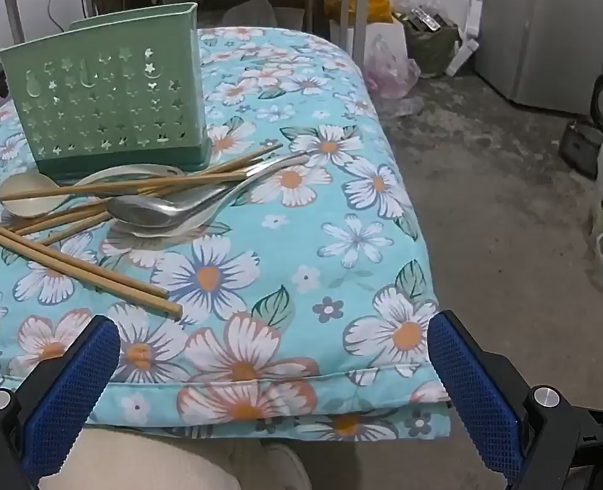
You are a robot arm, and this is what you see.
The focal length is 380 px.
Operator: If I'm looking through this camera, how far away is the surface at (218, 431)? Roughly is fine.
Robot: Approximately 0.20 metres
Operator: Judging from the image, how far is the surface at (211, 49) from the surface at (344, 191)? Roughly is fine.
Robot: Approximately 0.43 metres
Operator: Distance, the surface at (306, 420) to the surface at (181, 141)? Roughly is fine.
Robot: Approximately 0.24 metres
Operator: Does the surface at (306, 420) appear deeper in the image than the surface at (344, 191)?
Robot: No
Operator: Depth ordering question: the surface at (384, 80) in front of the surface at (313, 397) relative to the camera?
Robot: No
